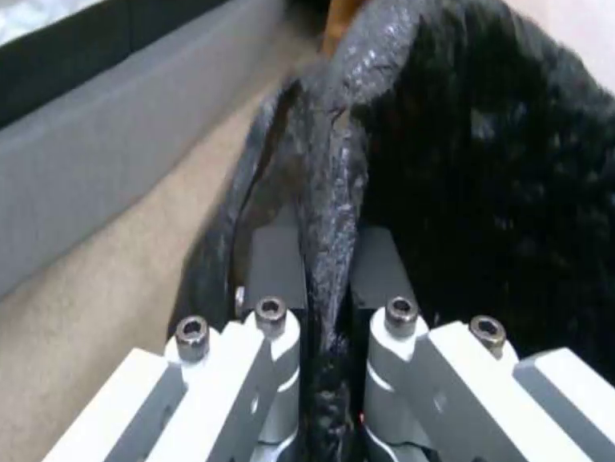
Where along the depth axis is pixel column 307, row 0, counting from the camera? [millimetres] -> 1395 mm
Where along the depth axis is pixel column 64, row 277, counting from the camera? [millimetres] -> 553 mm
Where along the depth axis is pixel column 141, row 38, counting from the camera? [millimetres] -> 582 mm
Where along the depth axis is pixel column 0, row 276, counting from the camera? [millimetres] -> 490 mm
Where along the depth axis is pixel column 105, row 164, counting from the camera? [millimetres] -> 578 mm
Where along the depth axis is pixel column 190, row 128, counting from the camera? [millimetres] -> 758 mm
